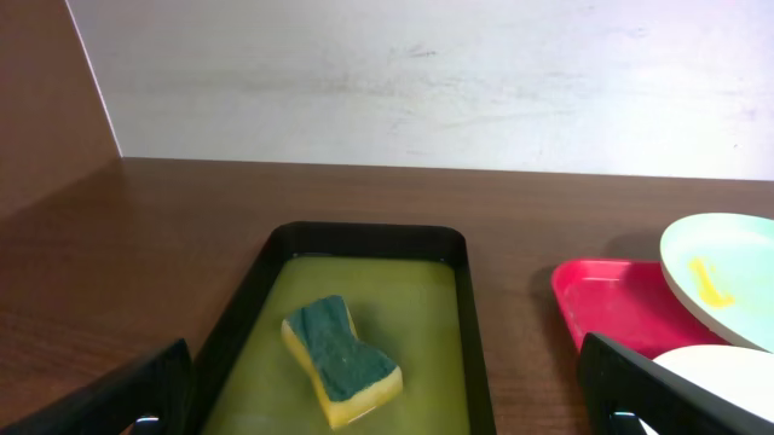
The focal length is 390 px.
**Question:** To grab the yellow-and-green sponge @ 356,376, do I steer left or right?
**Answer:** left

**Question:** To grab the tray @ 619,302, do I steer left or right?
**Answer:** right

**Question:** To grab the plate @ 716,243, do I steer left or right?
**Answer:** right

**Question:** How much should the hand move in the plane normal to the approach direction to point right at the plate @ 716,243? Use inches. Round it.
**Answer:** right: 13 inches; down: 5 inches

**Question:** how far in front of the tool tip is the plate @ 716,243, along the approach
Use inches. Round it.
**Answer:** 11 inches

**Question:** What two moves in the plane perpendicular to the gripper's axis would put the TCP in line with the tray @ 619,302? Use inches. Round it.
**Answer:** right: 8 inches; down: 6 inches

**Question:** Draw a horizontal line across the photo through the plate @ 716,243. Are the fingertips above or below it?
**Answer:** below

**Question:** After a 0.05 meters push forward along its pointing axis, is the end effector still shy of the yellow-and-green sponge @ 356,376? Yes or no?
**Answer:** yes

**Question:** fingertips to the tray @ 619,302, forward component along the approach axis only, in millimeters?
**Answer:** 210 millimeters

